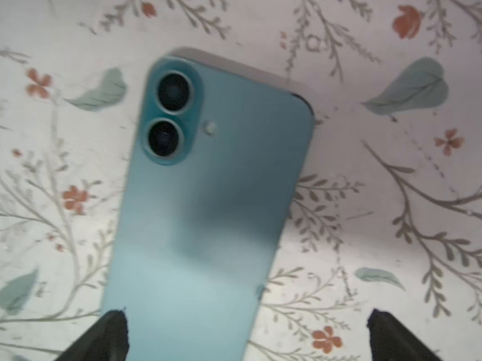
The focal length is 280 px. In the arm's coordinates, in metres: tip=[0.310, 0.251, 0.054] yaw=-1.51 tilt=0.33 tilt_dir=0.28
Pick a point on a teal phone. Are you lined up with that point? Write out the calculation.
Teal phone: pixel (206, 228)
Going straight down, the gripper lands at: (252, 268)
Error right in the picture ≈ -0.021 m
Error up in the picture ≈ 0.018 m
Picture right, in the arm's axes = (cos(yaw), sin(yaw)) = (cos(-1.51), sin(-1.51)) = (0.061, -0.998)
Picture up, in the arm's axes = (-sin(yaw), cos(yaw)) = (0.998, 0.061)
Move = error right × picture right + error up × picture up = -0.021 × (0.061, -0.998) + 0.018 × (0.998, 0.061) = (0.017, 0.022) m
Target = tip + move = (0.310, 0.251) + (0.017, 0.022) = (0.327, 0.273) m
Length of the move = √(0.017² + 0.022²) = 0.028 m
Lined up (within 0.02 m)? 0.028 ≥ 0.02, so no
